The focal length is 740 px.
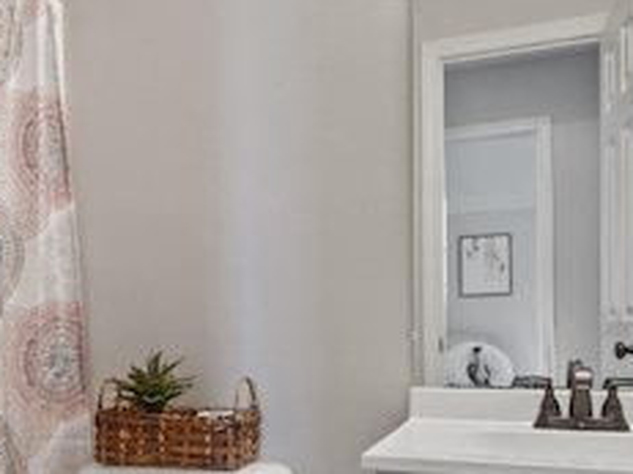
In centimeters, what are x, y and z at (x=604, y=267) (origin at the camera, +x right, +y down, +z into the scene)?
(55, 7, 155)

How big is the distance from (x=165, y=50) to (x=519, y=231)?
3.07ft

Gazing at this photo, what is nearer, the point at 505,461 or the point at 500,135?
the point at 505,461

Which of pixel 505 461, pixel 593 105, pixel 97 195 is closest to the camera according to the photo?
pixel 505 461

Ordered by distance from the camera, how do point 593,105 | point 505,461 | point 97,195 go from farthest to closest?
point 97,195 > point 593,105 > point 505,461

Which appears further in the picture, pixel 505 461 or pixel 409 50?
pixel 409 50

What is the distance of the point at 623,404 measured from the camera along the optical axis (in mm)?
1473

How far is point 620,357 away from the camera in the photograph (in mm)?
1506

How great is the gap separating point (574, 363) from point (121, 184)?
3.68 ft

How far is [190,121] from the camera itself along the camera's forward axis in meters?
1.81

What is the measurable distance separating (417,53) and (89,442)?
1.20 meters

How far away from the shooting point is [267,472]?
1.56 meters

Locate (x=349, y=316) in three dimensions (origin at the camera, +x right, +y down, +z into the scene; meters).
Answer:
(0.06, 0.18, 1.66)

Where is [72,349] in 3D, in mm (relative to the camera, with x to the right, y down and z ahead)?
(-618, 284, 1782)

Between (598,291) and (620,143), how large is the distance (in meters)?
0.29

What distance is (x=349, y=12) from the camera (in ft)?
5.70

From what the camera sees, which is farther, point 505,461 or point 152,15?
point 152,15

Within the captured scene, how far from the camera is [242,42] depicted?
5.89 feet

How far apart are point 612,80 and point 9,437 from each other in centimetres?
146

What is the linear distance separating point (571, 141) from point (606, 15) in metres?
0.24

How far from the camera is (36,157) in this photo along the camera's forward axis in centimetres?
176

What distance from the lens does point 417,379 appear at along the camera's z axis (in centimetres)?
158

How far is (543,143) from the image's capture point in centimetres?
160
